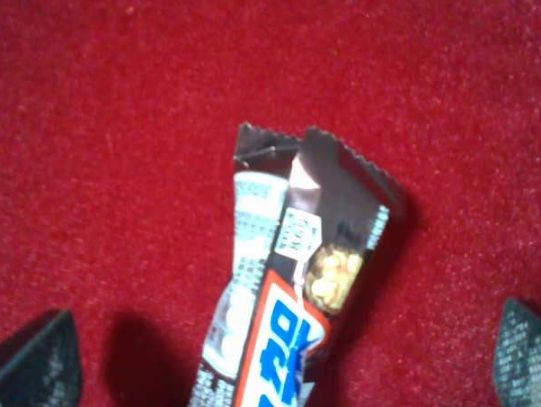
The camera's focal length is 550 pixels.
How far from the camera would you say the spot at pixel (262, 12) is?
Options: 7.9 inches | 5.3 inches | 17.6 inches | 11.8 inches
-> 5.3 inches
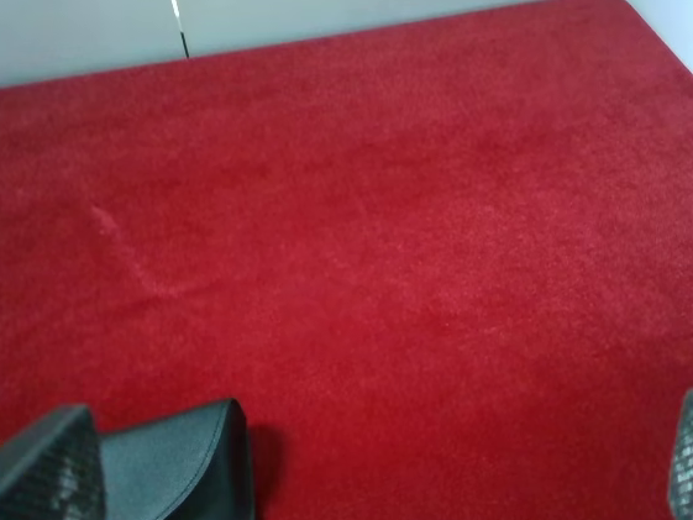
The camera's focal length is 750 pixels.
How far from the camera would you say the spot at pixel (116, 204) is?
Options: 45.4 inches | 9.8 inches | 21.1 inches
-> 21.1 inches
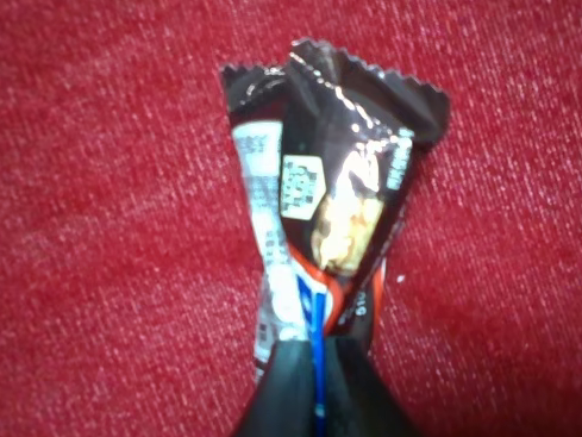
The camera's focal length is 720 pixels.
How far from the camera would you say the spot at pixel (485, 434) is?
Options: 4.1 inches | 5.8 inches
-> 5.8 inches
